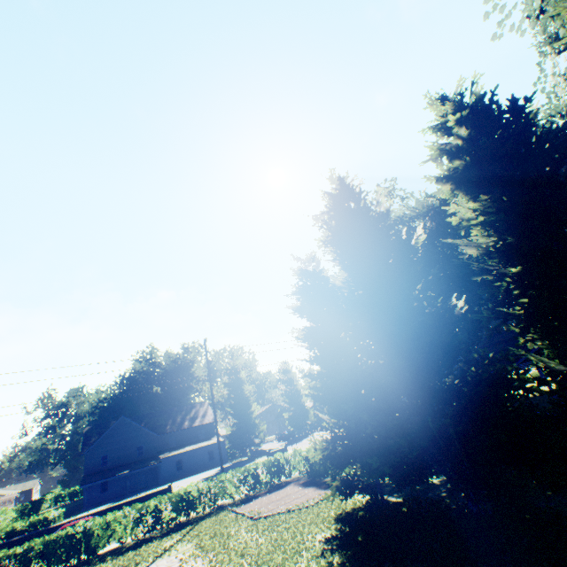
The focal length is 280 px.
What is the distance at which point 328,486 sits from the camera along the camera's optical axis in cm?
1658

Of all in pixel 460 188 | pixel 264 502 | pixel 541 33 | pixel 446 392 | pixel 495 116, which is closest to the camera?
pixel 495 116

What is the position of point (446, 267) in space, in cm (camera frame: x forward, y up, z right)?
(2803, 162, 1607)

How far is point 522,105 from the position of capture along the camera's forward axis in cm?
729

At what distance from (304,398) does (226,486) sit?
48.4 m

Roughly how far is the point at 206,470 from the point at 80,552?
104ft

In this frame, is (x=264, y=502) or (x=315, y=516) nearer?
(x=315, y=516)

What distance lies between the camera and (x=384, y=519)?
33.6 ft

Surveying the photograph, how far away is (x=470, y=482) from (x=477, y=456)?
0.82 meters

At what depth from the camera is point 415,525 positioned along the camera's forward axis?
30.2 ft

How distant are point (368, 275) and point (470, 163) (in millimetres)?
4824

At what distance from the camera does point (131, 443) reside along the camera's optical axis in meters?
46.8

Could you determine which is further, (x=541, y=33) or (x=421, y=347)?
(x=541, y=33)

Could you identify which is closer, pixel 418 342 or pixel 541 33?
pixel 418 342

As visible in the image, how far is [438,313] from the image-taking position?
32.7 ft

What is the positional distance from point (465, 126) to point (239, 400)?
47319 mm

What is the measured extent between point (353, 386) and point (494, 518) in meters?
5.90

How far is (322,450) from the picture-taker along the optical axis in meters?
12.5

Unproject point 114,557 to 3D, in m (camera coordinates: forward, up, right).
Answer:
(14.51, -14.03, -8.64)

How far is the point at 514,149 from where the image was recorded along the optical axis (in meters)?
6.98

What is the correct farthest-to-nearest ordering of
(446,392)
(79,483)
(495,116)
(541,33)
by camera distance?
(79,483) → (541,33) → (446,392) → (495,116)

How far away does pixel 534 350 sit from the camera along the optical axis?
14.6 m

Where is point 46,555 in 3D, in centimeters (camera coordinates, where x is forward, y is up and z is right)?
(1426, -1370, -1192)
